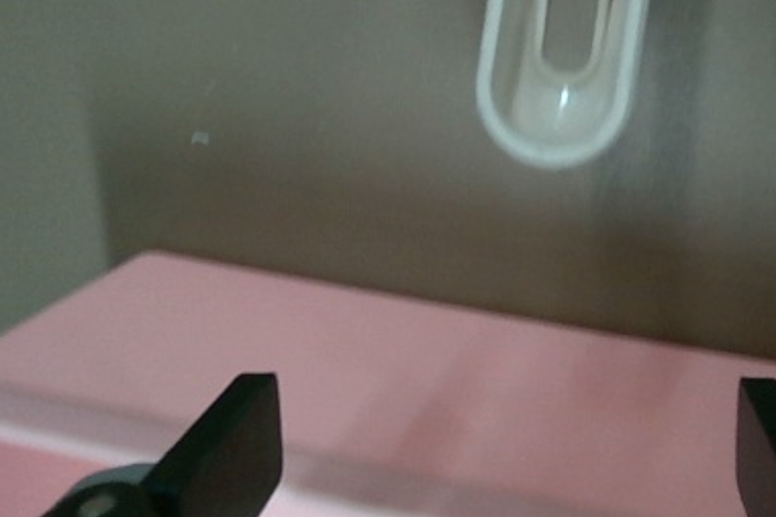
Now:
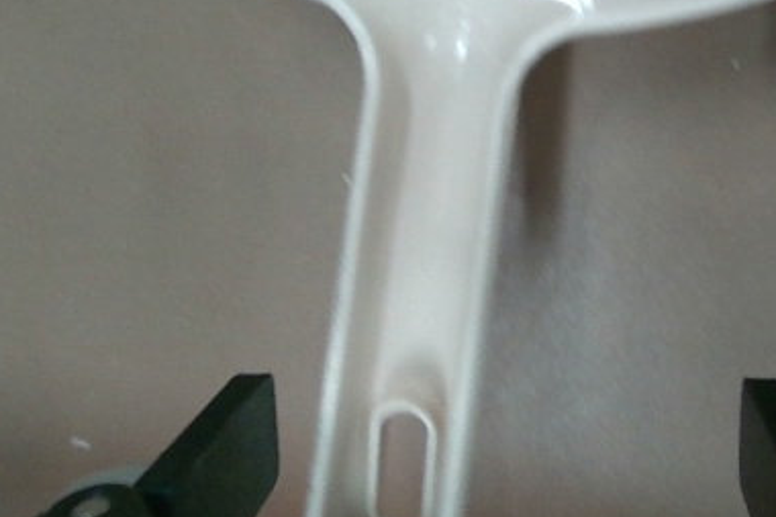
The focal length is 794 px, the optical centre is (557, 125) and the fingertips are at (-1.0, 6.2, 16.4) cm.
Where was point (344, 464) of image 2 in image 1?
out of view
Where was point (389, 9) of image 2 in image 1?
out of view
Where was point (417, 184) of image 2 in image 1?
out of view
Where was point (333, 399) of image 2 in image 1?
out of view
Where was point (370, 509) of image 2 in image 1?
[537, 50]
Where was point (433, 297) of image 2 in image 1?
out of view
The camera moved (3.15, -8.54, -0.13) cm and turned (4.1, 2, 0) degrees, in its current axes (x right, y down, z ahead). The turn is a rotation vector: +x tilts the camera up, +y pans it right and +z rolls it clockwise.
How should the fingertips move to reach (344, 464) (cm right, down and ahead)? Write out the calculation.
Match in image 1: out of view, so can't triangulate
Depth ≈ 16.0 cm
Right of the camera = (x - centre x) × depth / focal length = (344 - 557) × 16.0 / 794 = -4.3 cm
Down from the camera = (y - centre y) × depth / focal length = (464 - 125) × 16.0 / 794 = 6.8 cm
From the fingertips = (right, down, depth) - fingertips = (-4.3, 6.8, 16.0) - (-1.0, 6.2, 16.4) = (-3.3, 0.6, -0.4) cm
Would closing now pinch that exact spot? maybe
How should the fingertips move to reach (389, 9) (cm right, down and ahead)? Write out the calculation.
Match in image 1: out of view, so can't triangulate
Depth ≈ 16.0 cm
Right of the camera = (x - centre x) × depth / focal length = (389 - 557) × 16.0 / 794 = -3.4 cm
Down from the camera = (y - centre y) × depth / focal length = (9 - 125) × 16.0 / 794 = -2.3 cm
From the fingertips = (right, down, depth) - fingertips = (-3.4, -2.3, 16.0) - (-1.0, 6.2, 16.4) = (-2.4, -8.5, -0.4) cm
Would closing now pinch that exact spot? no
